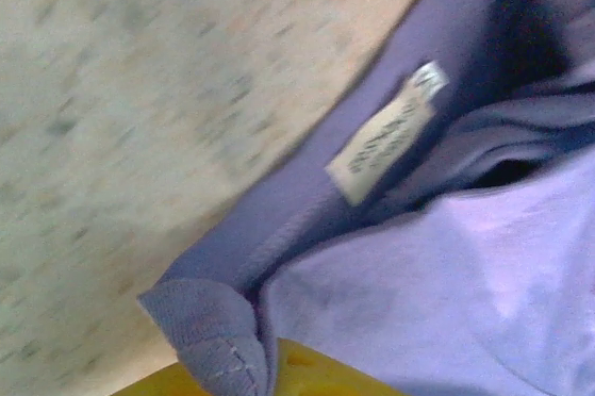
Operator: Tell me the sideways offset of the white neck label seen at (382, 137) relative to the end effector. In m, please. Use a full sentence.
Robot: The sideways correction needed to align the end effector with the white neck label seen at (382, 137) is 0.035 metres to the right.
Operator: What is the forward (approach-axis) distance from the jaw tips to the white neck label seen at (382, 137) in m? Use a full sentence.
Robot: The gripper's remaining advance to be level with the white neck label seen at (382, 137) is 0.048 metres.
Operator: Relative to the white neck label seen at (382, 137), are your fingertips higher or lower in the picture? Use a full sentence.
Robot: The fingertips are lower in the picture.
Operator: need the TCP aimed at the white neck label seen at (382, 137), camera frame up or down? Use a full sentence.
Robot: For the fingers to point right at the white neck label seen at (382, 137), the wrist-cam view says move up.
